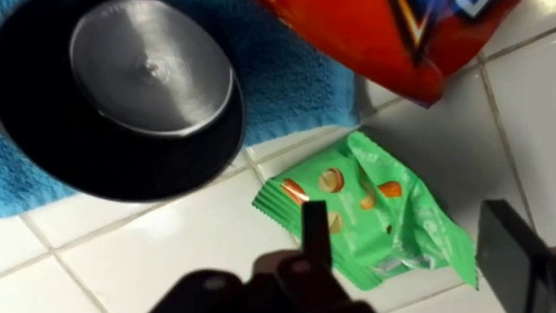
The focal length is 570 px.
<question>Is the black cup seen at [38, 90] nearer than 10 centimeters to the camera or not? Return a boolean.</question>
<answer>false</answer>
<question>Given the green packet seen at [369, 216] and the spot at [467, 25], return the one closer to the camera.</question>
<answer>the spot at [467, 25]</answer>
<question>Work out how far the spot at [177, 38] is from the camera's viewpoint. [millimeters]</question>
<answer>234 millimeters</answer>
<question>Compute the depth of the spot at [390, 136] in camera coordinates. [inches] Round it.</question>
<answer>10 inches</answer>
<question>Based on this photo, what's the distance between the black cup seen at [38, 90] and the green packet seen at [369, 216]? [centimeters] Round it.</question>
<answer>14 centimeters</answer>
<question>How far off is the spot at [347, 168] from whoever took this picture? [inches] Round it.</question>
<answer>10 inches</answer>
